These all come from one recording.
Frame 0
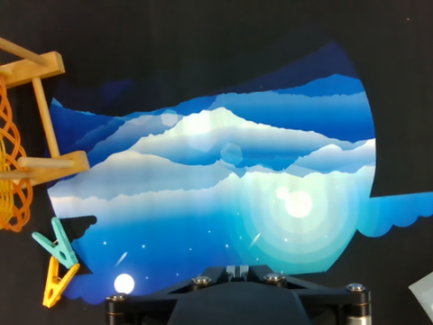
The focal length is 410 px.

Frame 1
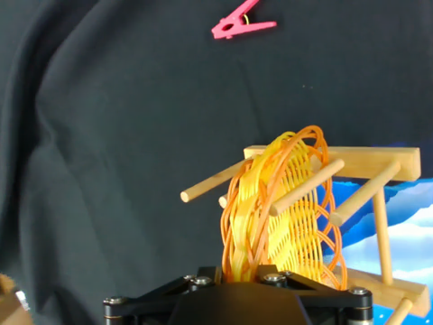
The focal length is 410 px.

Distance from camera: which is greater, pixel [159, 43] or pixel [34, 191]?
pixel [34, 191]
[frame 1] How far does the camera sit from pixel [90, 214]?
approximately 48.5 centimeters
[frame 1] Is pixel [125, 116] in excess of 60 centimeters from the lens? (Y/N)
N
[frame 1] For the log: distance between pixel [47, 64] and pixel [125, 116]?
approximately 9.4 centimeters
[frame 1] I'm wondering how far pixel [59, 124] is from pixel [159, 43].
approximately 14.8 centimeters
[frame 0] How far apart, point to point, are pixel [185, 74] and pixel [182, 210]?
approximately 15.0 centimeters
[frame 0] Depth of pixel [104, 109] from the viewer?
approximately 46.2 centimeters
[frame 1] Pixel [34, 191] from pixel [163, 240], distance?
approximately 16.4 centimeters
